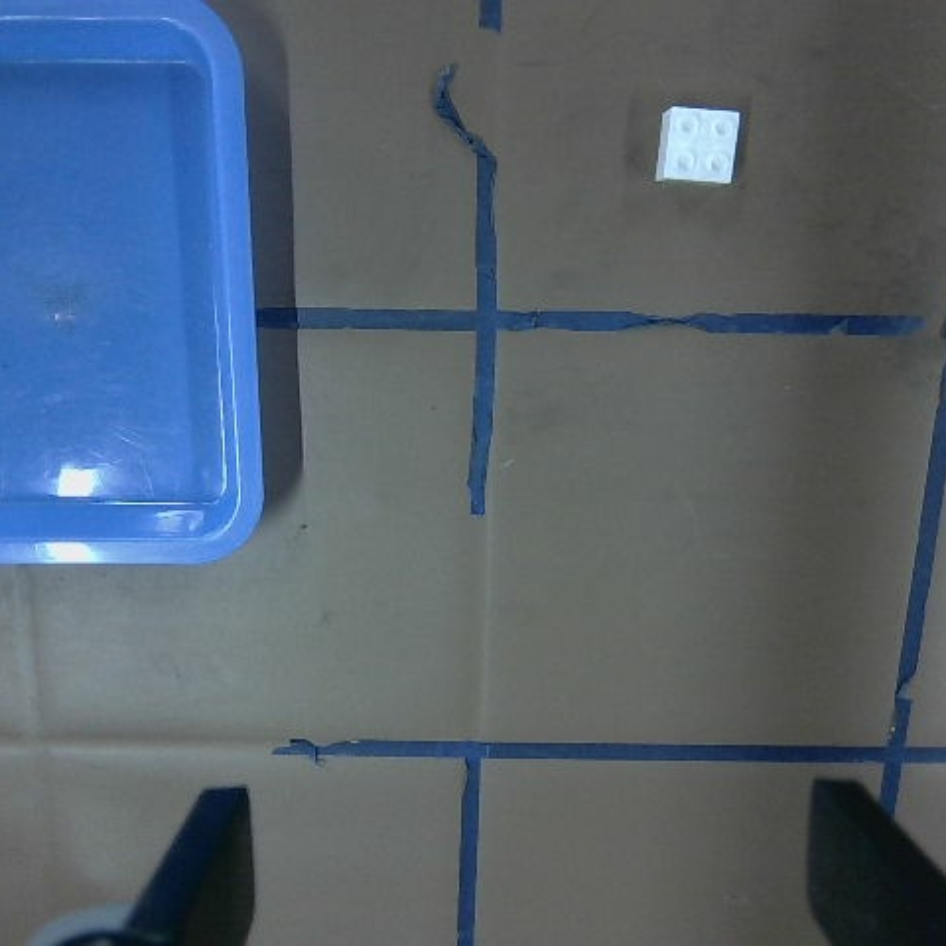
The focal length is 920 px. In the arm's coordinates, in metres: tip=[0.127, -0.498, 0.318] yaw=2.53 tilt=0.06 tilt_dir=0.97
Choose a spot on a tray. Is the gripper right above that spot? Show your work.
Tray: at (42, 298)
Going straight down, the gripper lands at: (481, 477)
Gap right in the image ≈ -0.220 m
Gap up in the image ≈ 0.096 m
Image right, in the arm's axes = (cos(yaw), sin(yaw)) = (cos(2.53), sin(2.53)) = (-0.819, 0.574)
Image up, in the arm's axes = (-sin(yaw), cos(yaw)) = (-0.574, -0.819)
Move = gap right × image right + gap up × image up = -0.220 × (-0.819, 0.574) + 0.096 × (-0.574, -0.819) = (0.125, -0.205) m
New position = tip + move = (0.127, -0.498) + (0.125, -0.205) = (0.252, -0.703) m
Length of the move = √(0.125² + (-0.205)²) = 0.240 m
Lined up (within 0.02 m)? 0.240 ≥ 0.02, so no
